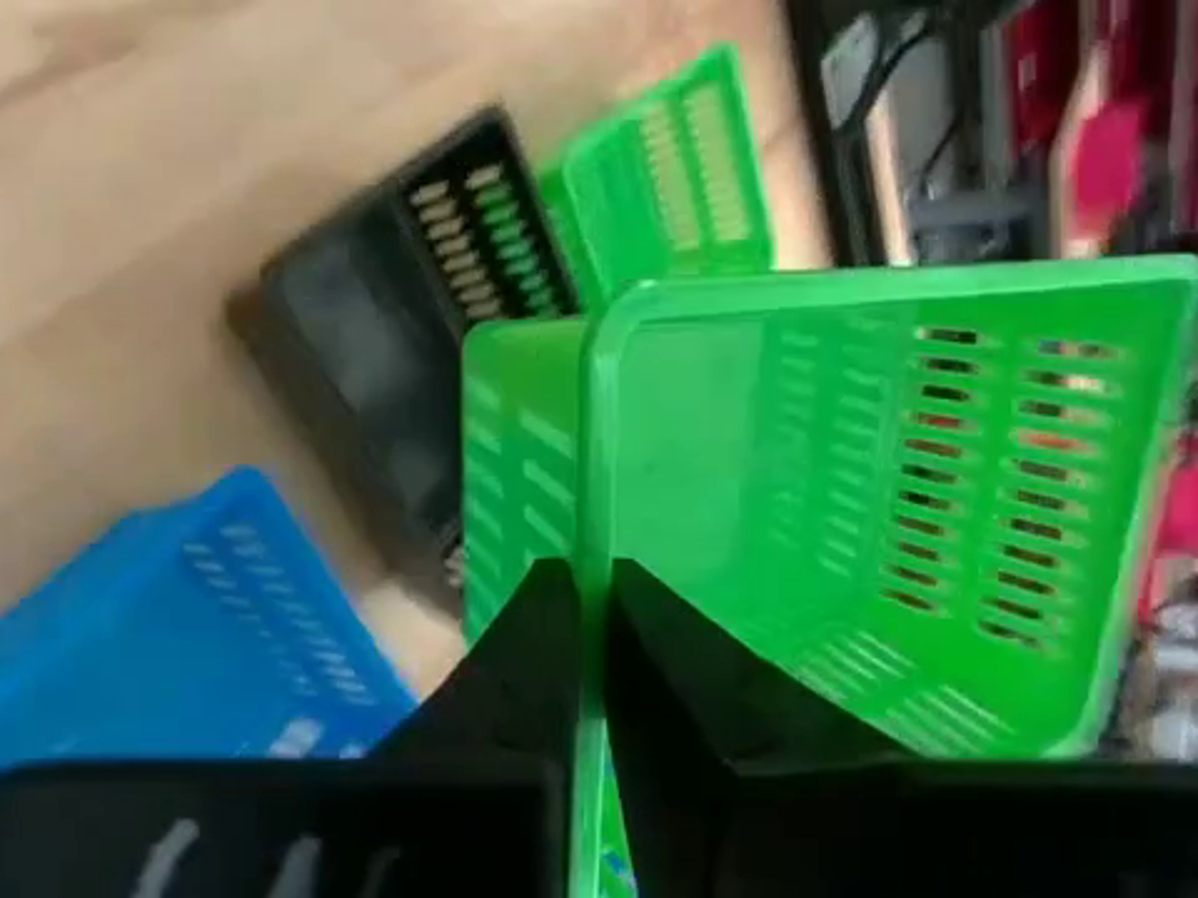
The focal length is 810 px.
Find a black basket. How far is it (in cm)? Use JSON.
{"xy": [430, 260], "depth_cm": 29.9}
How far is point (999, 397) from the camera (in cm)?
17.3
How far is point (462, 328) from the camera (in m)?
0.31
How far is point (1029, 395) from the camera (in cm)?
16.8
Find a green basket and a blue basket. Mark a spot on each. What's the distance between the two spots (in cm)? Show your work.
Green basket: pixel (862, 445), depth ≈ 19.4 cm
Blue basket: pixel (185, 649), depth ≈ 23.8 cm
Offset in the image plane ≈ 19.0 cm
Depth offset = 23.8 − 19.4 = 4.4 cm
Straight-line distance = √(offset in the image plane² + depth offset²) = √(19.0² + 4.4²) = 19.5 cm
